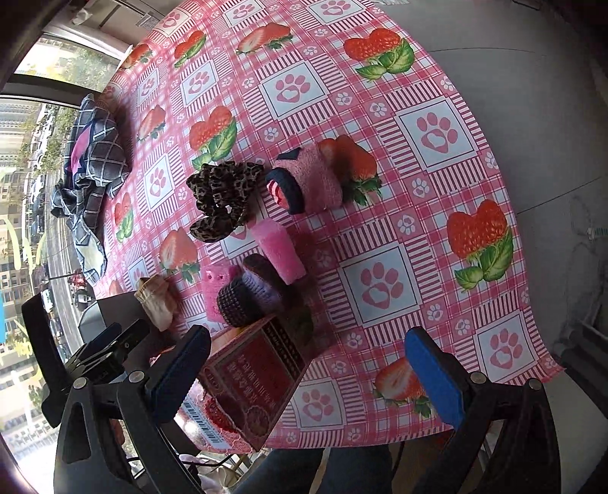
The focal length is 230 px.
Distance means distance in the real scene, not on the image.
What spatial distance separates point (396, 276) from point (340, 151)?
0.141 m

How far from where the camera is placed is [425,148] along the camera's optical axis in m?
0.197

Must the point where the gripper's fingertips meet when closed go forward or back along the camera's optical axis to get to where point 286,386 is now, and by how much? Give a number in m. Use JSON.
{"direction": "forward", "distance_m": 0.062}

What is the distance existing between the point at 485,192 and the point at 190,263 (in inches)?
14.56

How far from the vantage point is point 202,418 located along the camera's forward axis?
0.413ft

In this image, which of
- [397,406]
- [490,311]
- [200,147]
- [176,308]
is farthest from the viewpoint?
[176,308]

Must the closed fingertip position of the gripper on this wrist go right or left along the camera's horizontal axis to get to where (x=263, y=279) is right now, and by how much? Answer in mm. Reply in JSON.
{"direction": "left", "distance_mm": 39}

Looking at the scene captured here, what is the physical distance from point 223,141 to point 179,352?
10.41 inches

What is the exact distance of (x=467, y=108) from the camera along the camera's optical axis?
0.165 metres

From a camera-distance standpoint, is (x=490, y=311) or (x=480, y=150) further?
(x=490, y=311)

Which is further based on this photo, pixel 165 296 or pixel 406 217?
pixel 165 296

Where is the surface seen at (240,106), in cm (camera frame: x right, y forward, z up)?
(-8.6, 24.8, 19.9)

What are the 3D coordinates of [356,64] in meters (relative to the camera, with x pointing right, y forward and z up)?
(0.059, 0.200, 0.231)

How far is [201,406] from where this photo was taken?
0.124 metres

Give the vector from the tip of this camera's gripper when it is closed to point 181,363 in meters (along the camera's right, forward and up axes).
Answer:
(-0.052, -0.050, -0.006)

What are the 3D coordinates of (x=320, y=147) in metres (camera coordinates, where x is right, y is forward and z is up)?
(0.015, 0.229, 0.120)

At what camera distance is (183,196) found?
287 millimetres

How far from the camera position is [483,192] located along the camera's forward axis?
183 mm

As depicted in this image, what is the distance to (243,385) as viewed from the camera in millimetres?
149

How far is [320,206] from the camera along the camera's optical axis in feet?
0.707

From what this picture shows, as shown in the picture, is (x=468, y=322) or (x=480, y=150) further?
(x=468, y=322)

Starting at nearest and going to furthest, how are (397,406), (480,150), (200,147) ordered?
(480,150) → (397,406) → (200,147)

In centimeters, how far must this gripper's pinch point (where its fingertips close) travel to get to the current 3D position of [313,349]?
14.6

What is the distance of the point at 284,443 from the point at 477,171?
1.343ft

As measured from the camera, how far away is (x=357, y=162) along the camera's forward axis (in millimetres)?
221

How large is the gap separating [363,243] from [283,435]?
0.923ft

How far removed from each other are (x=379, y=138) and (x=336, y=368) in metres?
0.261
